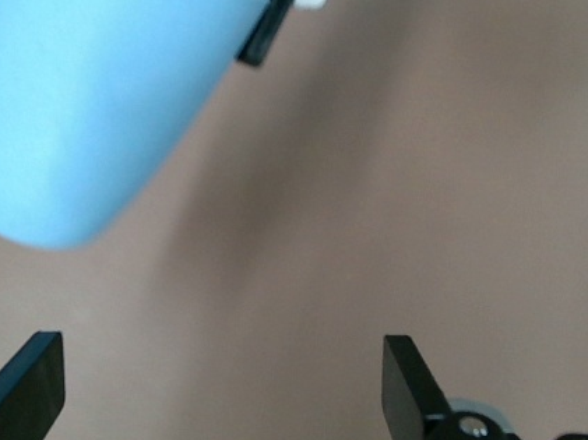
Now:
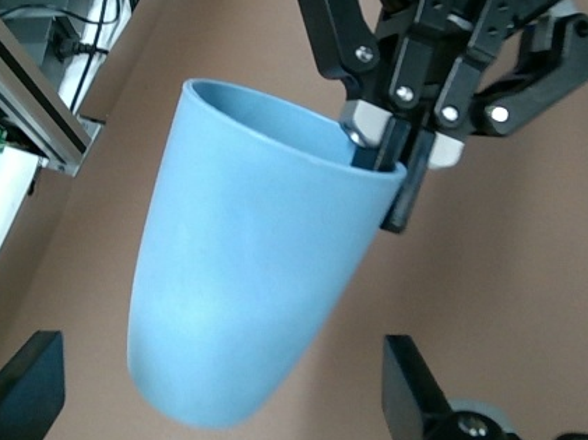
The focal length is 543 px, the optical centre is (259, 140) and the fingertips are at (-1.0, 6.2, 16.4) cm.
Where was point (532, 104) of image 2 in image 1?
out of view
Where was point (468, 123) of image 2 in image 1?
out of view
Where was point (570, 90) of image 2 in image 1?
out of view
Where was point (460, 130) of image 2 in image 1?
out of view
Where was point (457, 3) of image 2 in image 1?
out of view
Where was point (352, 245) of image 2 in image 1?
[206, 61]
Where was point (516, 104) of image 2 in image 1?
out of view
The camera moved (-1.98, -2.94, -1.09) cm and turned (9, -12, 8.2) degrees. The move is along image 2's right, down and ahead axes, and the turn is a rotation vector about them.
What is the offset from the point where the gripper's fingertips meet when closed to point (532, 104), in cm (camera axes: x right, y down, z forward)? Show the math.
Match in image 1: out of view, so can't triangulate
Depth: about 20.3 cm
Right of the camera = (x - centre x) * depth / focal length = (532 - 259) * 20.3 / 543 = 10.2 cm
Down from the camera = (y - centre y) * depth / focal length = (104 - 140) * 20.3 / 543 = -1.3 cm
From the fingertips = (right, down, depth) - fingertips = (10.2, -1.3, 20.3) - (-1.0, 6.2, 16.4) = (11.2, -7.5, 3.9) cm
Between the fingers? no
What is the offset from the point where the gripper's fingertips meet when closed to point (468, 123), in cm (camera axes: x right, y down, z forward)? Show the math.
Match in image 1: out of view, so can't triangulate
Depth: about 20.6 cm
Right of the camera = (x - centre x) * depth / focal length = (468 - 259) * 20.6 / 543 = 7.9 cm
Down from the camera = (y - centre y) * depth / focal length = (123 - 140) * 20.6 / 543 = -0.6 cm
From the fingertips = (right, down, depth) - fingertips = (7.9, -0.6, 20.6) - (-1.0, 6.2, 16.4) = (8.9, -6.8, 4.2) cm
Between the fingers? no
